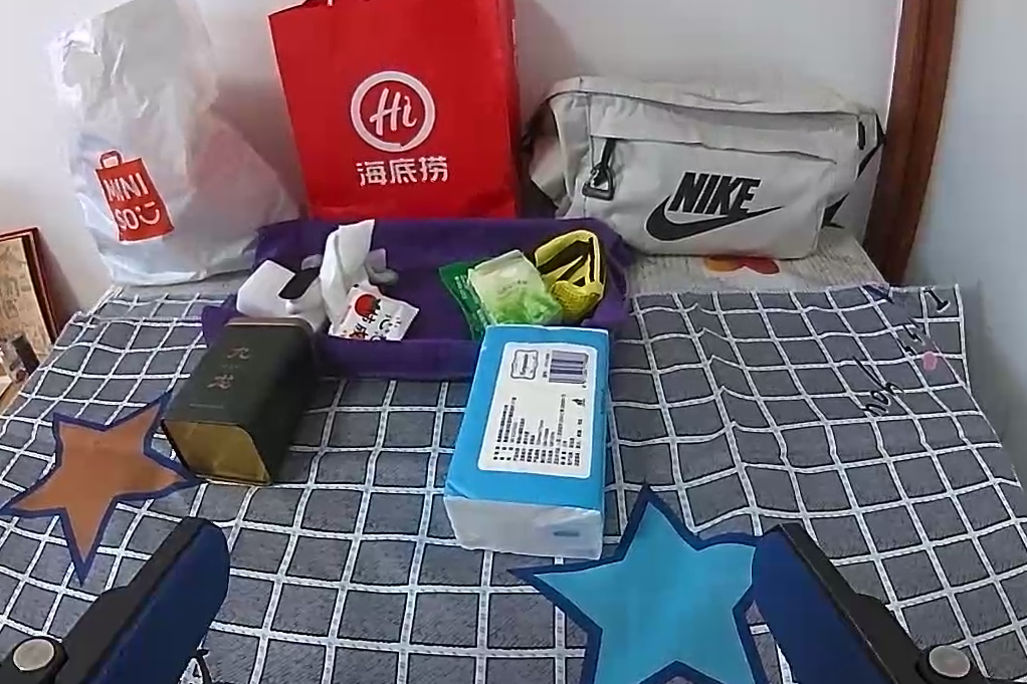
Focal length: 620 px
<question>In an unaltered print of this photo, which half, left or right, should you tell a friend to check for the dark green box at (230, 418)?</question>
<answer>Left.</answer>
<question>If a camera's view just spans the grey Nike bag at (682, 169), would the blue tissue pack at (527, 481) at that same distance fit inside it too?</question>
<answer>Yes.</answer>
